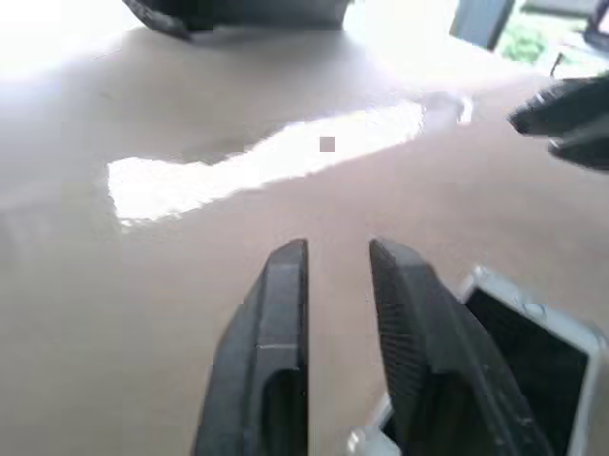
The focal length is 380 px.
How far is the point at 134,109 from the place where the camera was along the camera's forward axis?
0.25 metres

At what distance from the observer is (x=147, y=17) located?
1.082 feet

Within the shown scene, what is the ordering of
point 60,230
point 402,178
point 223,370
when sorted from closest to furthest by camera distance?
point 223,370 → point 60,230 → point 402,178

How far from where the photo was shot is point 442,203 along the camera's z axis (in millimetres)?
221

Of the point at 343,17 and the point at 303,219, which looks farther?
the point at 343,17

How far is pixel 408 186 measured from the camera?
0.23 m

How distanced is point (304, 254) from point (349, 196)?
127 mm

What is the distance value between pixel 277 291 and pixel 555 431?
0.363 ft

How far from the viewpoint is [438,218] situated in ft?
0.69

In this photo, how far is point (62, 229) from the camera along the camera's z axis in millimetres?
164

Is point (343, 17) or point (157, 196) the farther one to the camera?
point (343, 17)

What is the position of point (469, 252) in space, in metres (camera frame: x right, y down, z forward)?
(0.085, 0.012, 0.192)

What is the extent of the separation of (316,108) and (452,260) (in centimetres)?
16.1

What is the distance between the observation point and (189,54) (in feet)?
1.12

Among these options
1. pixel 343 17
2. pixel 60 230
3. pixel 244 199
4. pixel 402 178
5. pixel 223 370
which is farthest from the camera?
pixel 343 17

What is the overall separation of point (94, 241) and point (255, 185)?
0.276 feet

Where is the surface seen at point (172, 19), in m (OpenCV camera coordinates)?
(-0.116, -0.184, 0.324)

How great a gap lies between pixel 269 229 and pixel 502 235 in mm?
129

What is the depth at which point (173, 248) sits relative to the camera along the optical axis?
165 mm

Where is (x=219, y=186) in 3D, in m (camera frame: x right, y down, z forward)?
(-0.046, -0.023, 0.201)

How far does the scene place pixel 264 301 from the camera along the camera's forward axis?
0.234ft

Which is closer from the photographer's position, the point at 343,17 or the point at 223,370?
the point at 223,370

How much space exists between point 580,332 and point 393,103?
228 mm
